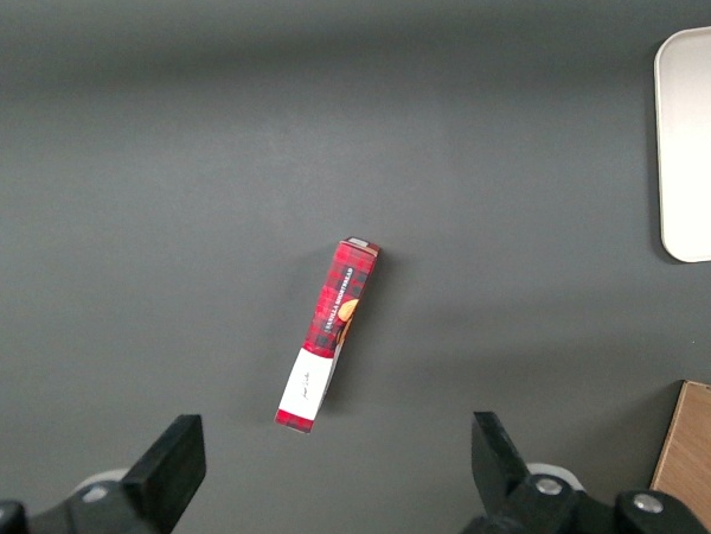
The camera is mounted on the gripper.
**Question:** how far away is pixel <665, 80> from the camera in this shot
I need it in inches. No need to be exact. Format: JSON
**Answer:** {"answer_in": 20}

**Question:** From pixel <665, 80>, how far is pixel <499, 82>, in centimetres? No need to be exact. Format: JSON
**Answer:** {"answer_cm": 19}

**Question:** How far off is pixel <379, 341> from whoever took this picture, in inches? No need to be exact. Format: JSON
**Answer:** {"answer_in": 22}

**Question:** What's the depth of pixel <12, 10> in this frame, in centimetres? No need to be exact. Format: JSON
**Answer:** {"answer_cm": 55}

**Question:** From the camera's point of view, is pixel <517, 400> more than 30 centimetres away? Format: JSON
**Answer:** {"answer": true}

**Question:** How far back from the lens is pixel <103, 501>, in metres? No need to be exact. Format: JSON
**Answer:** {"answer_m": 0.10}

